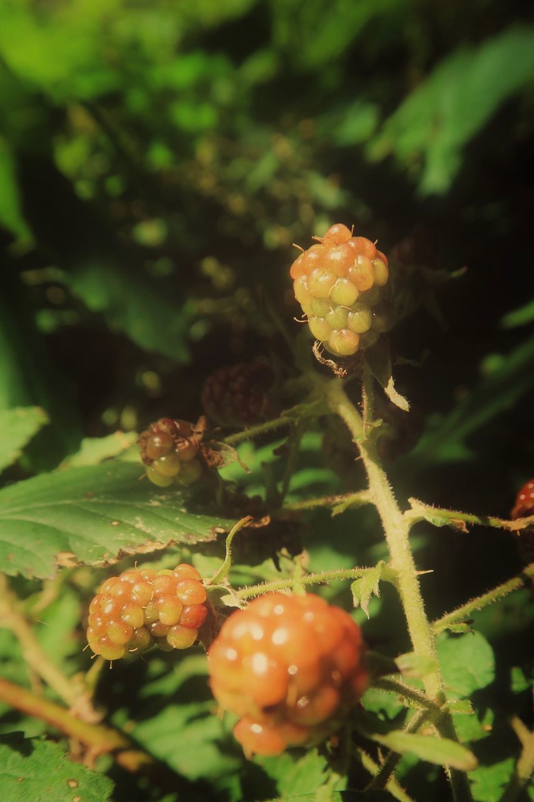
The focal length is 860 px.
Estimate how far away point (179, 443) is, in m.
0.133
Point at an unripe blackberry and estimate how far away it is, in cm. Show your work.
Location: (286, 670)
Edges: (241, 744), (328, 604)
Apparent size = √((328 - 241)² + (744 - 604)²) = 165 px
Real size ≈ 1.7 cm
Depth = focal length · real size / apparent size = 860 · 1.7 / 165 = 8.9 cm
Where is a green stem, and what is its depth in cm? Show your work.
Location: (391, 533)
Edges: (340, 381), (439, 697)
Apparent size = √((439 - 340)² + (697 - 381)²) = 331 px
Real size ≈ 4.5 cm
Depth = focal length · real size / apparent size = 860 · 4.5 / 331 = 11.7 cm
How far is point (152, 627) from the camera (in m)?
0.113
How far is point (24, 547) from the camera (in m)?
0.134
